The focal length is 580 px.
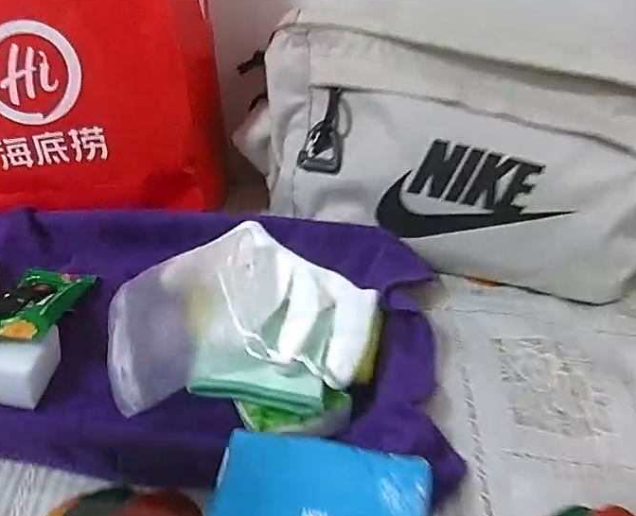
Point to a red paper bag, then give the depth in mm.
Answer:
(50, 64), 375 mm

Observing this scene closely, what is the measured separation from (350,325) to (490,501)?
0.389ft

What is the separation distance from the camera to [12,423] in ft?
0.861

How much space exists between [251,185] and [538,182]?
0.265m

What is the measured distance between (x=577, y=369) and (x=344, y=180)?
20.7cm

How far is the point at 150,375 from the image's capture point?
0.307 meters

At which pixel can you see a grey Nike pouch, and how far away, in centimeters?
[476,168], 39.7 centimeters

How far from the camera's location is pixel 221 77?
51.7 centimetres

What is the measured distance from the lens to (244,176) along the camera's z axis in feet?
1.778

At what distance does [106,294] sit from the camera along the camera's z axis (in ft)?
1.320

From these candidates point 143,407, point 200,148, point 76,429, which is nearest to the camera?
point 76,429

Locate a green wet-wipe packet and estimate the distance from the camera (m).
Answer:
(36, 305), 0.331 m

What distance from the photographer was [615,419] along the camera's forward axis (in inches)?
13.05

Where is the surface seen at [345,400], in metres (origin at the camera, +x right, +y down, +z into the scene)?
(0.016, 0.073, 0.297)

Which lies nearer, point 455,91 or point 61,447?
point 61,447

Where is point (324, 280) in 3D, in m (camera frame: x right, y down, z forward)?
(0.003, 0.012, 0.323)

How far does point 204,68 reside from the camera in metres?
0.443

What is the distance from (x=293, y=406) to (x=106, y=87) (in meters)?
0.261

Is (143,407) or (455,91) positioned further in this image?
(455,91)

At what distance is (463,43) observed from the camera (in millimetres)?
396

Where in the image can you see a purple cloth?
(60,414)
